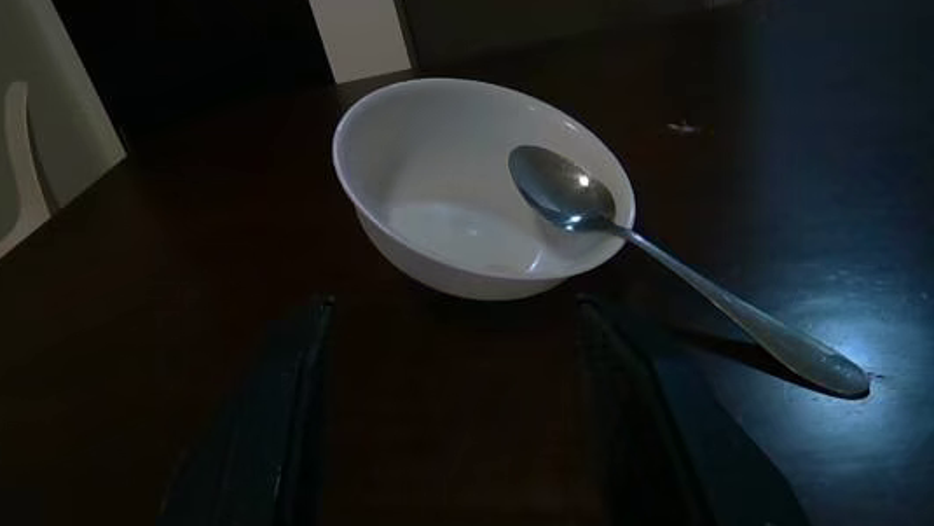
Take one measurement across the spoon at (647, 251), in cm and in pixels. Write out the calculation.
True size: about 19.6 cm
Endpoints: (510, 156), (855, 397)
Apparent size = sqrt((855 - 510)^2 + (397 - 156)^2) = 421 px
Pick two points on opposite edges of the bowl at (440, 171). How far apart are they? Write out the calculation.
True size: about 15.0 cm
Endpoints: (340, 121), (610, 256)
Apparent size = sqrt((610 - 340)^2 + (256 - 121)^2) = 302 px
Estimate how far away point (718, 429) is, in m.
0.075
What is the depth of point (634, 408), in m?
0.083
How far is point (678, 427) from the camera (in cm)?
7.5
